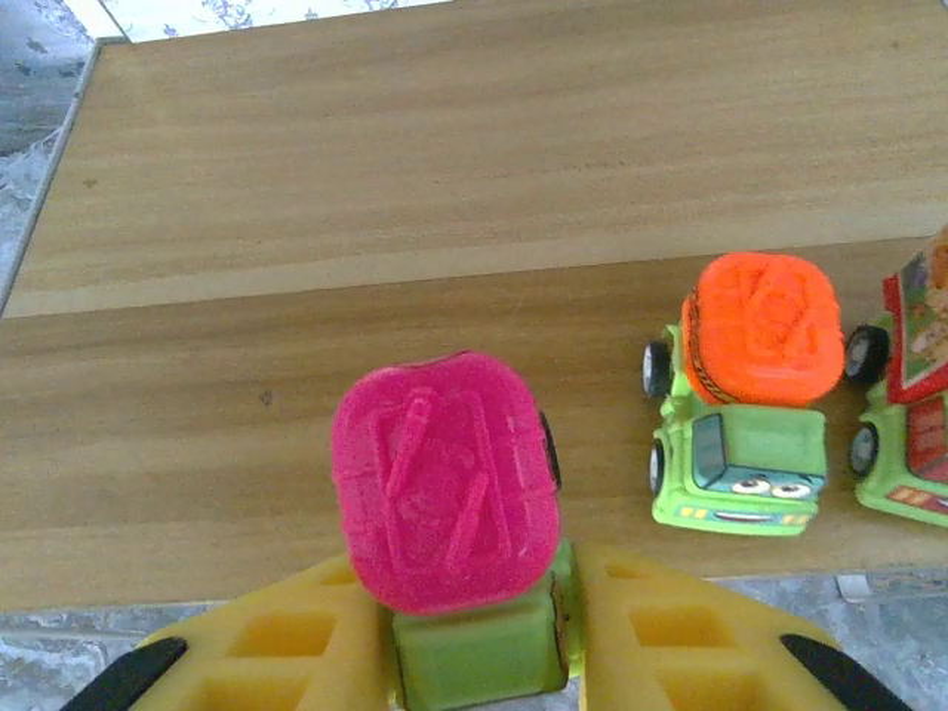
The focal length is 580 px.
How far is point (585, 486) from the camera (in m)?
0.126
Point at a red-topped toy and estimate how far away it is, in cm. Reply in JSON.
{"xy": [919, 400], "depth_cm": 10.7}
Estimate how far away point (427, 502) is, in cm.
6.7
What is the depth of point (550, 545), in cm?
6.8
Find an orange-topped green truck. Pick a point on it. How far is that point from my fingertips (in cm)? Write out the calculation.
Where the fingertips would meet: at (482, 575), depth ≈ 9.3 cm
Orange-topped green truck: at (756, 385), depth ≈ 9.9 cm
Ahead = object depth - fingertip depth = 9.9 - 9.3 = 0.6 cm
Right of the fingertips ≈ 4.7 cm
Down from the fingertips ≈ -3.0 cm
Distance = sqrt(ahead^2 + right^2 + down^2) = sqrt(0.6^2 + 4.7^2 + (-3.0)^2) = 5.6 cm
